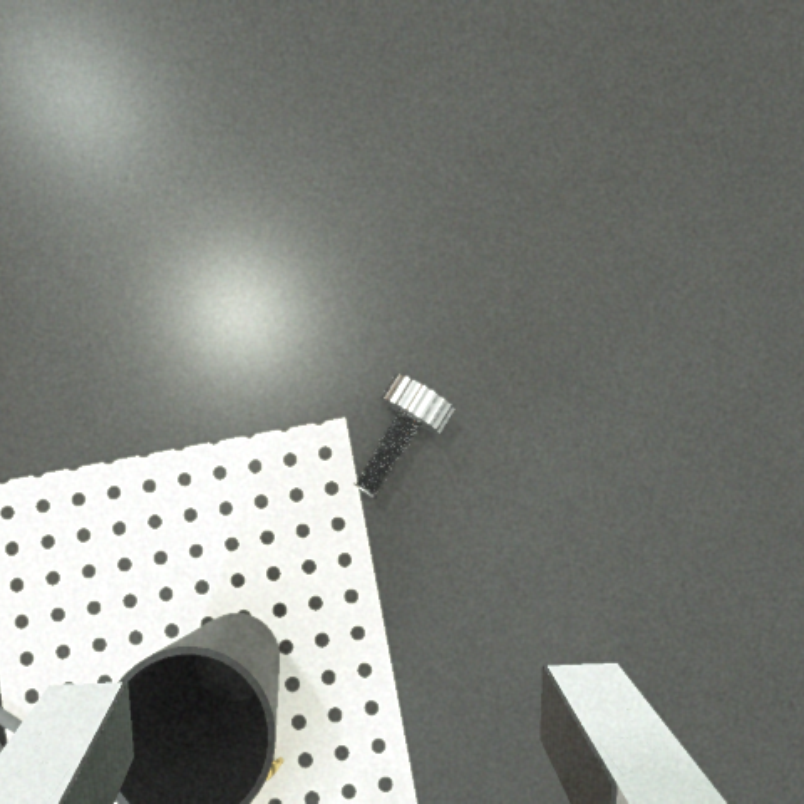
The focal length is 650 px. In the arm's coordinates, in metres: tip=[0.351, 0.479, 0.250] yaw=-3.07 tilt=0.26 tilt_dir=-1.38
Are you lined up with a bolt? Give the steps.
Bolt: pixel (406, 424)
Where the gripper would land: (348, 549)
Error right in the picture ≈ 0.034 m
Error up in the picture ≈ 0.068 m
Picture right, in the arm's axes = (cos(yaw), sin(yaw)) = (cos(-3.07), sin(-3.07)) = (-0.997, -0.072)
Picture up, in the arm's axes = (-sin(yaw), cos(yaw)) = (0.072, -0.997)
Move = error right × picture right + error up × picture up = 0.034 × (-0.997, -0.072) + 0.068 × (0.072, -0.997) = (-0.029, -0.070) m
New position = tip + move = (0.351, 0.479) + (-0.029, -0.070) = (0.322, 0.409) m
Length of the move = √((-0.029)² + (-0.070)²) = 0.076 m
Lined up (within 0.02 m)? 0.076 ≥ 0.02, so no
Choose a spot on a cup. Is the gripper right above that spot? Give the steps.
Cup: pixel (205, 716)
Where the gripper would land: (348, 549)
Error right in the picture ≈ -0.076 m
Error up in the picture ≈ -0.079 m
Picture right, in the arm's axes = (cos(yaw), sin(yaw)) = (cos(-3.07), sin(-3.07)) = (-0.997, -0.072)
Picture up, in the arm's axes = (-sin(yaw), cos(yaw)) = (0.072, -0.997)
Move = error right × picture right + error up × picture up = -0.076 × (-0.997, -0.072) + (-0.079) × (0.072, -0.997) = (0.070, 0.084) m
New position = tip + move = (0.351, 0.479) + (0.070, 0.084) = (0.421, 0.563) m
Length of the move = √(0.070² + 0.084²) = 0.109 m
Lined up (within 0.02 m)? 0.109 ≥ 0.02, so no
